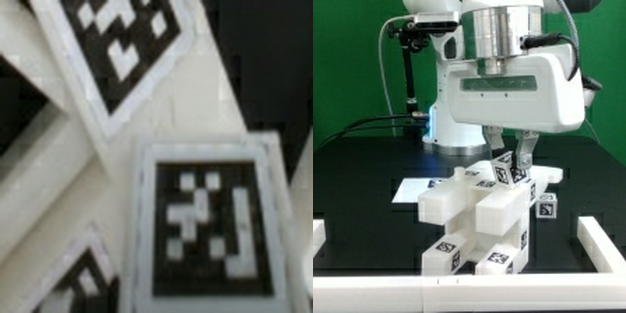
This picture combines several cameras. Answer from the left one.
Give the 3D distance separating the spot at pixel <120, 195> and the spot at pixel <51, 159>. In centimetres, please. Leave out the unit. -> 1.9
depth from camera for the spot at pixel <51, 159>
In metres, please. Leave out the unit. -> 0.113
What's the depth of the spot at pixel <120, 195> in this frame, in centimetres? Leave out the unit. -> 10.8
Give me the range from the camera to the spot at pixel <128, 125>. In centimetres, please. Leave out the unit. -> 10.4
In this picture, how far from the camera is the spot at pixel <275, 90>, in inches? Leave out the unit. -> 8.1
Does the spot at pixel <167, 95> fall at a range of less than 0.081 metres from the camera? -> no
